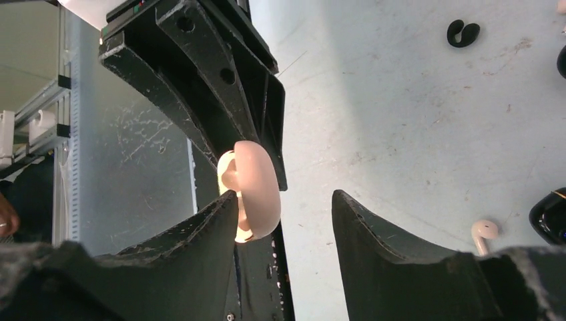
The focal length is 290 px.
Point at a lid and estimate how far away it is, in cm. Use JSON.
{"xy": [259, 187], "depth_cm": 15.2}
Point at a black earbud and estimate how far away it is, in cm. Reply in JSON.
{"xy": [462, 32], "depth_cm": 25.9}
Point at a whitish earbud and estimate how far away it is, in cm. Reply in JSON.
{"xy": [484, 231], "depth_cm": 23.4}
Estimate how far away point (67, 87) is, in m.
0.671
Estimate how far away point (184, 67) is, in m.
0.174
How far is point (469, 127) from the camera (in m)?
0.256
